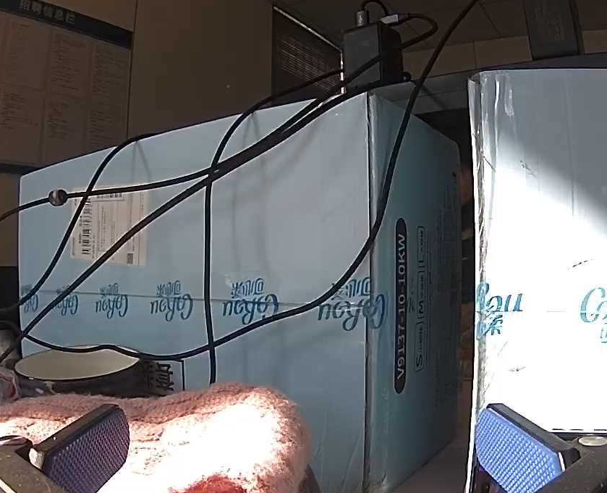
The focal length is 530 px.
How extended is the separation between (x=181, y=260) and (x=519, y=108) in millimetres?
283

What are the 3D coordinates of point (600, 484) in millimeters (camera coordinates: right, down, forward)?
(48, 37, 71)

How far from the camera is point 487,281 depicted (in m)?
0.29

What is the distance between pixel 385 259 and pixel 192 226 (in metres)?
0.17

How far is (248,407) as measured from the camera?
272 mm

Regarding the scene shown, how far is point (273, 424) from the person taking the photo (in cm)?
25.3

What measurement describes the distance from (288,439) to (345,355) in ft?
0.35

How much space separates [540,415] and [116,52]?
8.094 ft

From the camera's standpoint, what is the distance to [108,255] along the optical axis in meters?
0.48

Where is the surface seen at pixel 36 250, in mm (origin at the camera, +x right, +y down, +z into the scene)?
(-308, 2, 572)

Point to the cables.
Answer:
(207, 260)

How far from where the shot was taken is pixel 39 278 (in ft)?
1.86

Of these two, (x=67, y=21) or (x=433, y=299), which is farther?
(x=67, y=21)

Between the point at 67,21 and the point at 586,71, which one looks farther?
the point at 67,21

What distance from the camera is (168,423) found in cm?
26.7

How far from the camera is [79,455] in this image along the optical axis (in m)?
0.10

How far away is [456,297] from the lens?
1.524 ft

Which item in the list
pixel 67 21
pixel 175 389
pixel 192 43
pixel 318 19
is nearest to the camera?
pixel 175 389
